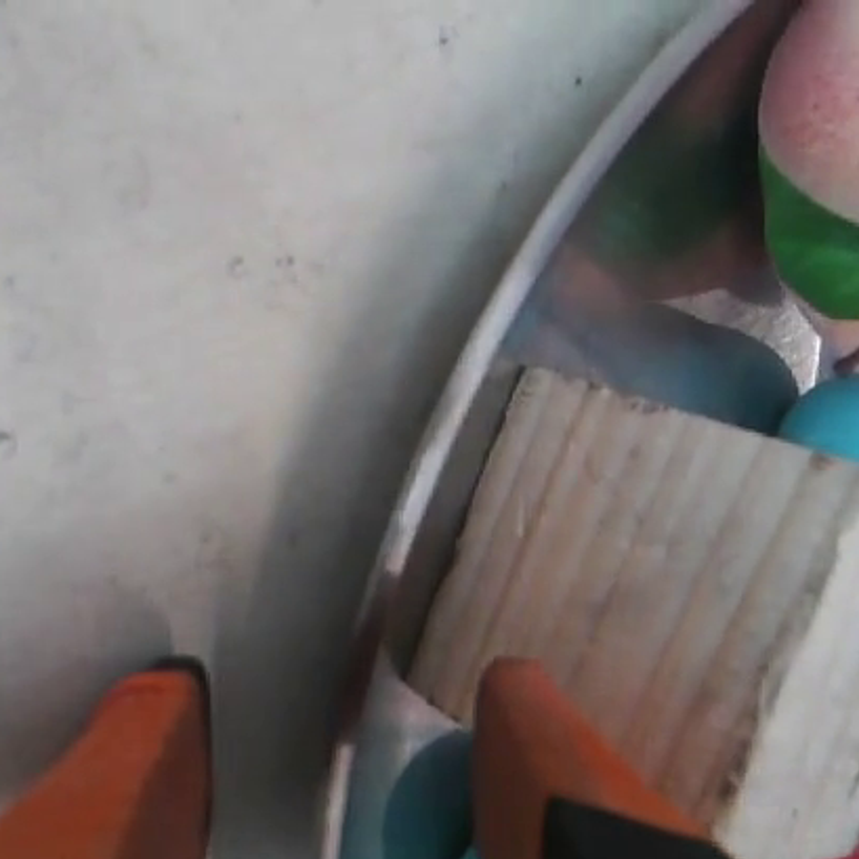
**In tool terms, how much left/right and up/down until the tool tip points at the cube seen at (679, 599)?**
Right 0.039 meters, up 0.013 meters

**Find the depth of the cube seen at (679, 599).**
0.123 meters

